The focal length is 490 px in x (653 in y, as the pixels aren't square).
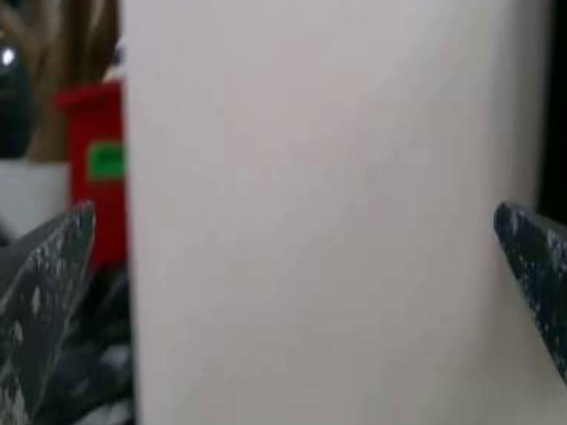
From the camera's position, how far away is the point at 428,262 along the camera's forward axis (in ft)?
1.674

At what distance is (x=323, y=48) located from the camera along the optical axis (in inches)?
20.00

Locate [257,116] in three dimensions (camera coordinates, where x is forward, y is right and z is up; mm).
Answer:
(525, -30, 78)

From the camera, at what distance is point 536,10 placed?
473 mm

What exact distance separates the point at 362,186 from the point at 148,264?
0.254m

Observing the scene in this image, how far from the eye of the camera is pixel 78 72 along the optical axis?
0.927 meters

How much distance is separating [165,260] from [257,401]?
0.161 meters

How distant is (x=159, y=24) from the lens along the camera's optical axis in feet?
1.755

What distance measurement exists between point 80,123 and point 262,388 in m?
0.407

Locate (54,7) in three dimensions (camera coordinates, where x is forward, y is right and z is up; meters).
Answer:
(0.985, -0.485, 0.325)

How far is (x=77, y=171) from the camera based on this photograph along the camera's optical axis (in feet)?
2.373

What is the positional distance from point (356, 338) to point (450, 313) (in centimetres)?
9.7

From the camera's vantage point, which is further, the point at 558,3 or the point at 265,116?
the point at 265,116

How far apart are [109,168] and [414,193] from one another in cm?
43.6

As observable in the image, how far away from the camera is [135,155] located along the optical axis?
21.78 inches

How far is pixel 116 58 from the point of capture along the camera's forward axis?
0.934 meters

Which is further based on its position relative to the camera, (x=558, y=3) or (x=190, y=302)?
(x=190, y=302)

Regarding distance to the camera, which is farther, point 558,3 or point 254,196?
point 254,196

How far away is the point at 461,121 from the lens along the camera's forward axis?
0.493 m

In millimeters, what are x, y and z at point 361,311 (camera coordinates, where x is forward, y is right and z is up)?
(525, 82, -79)

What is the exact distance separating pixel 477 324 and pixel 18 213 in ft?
2.346
